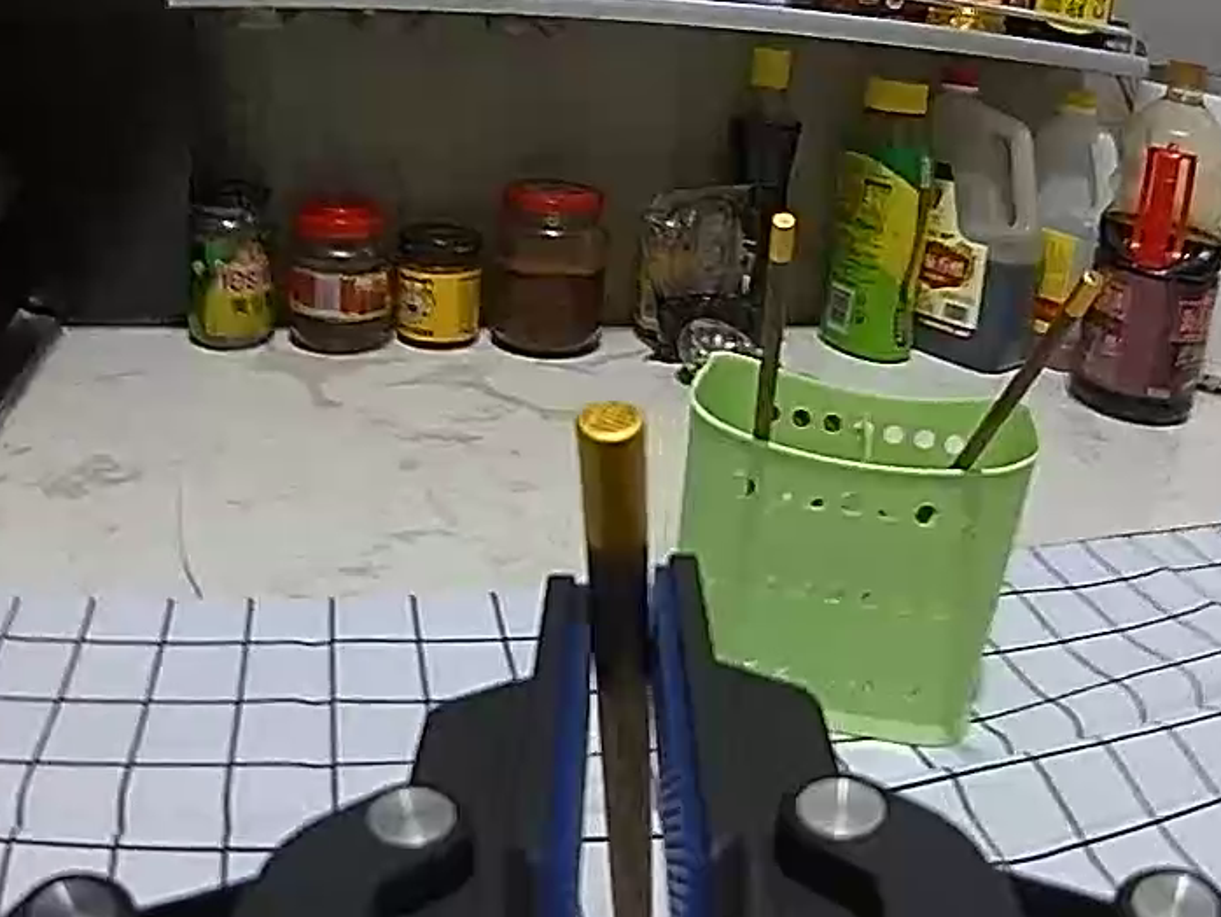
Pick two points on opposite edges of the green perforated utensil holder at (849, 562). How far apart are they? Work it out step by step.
Real span ≈ 13.1 cm
Edge pixels: (680, 523), (1000, 581)
Span in the image = √((1000 − 680)² + (581 − 523)²) = 325 px
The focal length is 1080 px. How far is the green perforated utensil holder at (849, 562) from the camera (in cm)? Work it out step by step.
Depth = focal length × real span / span in the image = 1080 × 13.1 / 325 = 43.5 cm
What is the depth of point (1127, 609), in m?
0.53
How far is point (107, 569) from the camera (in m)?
0.50
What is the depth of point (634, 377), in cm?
83.4
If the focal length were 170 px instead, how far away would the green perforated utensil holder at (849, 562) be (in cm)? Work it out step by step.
Depth = focal length × real span / span in the image = 170 × 13.1 / 325 = 6.9 cm
